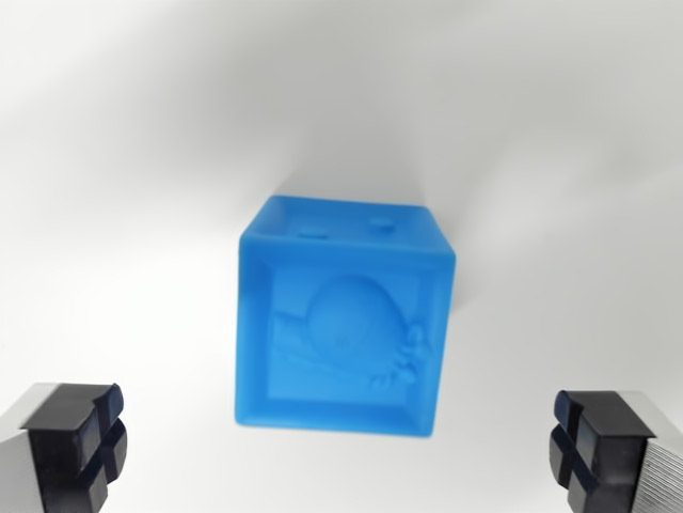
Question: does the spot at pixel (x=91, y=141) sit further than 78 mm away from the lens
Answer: Yep

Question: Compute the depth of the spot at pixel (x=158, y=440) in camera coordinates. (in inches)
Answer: Roughly 8.2 in

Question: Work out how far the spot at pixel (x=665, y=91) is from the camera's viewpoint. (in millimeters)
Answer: Roughly 171 mm

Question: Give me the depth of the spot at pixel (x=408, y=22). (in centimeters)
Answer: Roughly 16.5 cm

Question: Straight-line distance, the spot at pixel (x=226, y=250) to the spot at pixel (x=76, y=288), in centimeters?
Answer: Roughly 5.5 cm

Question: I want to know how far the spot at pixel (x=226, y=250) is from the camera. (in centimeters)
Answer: Roughly 18.7 cm

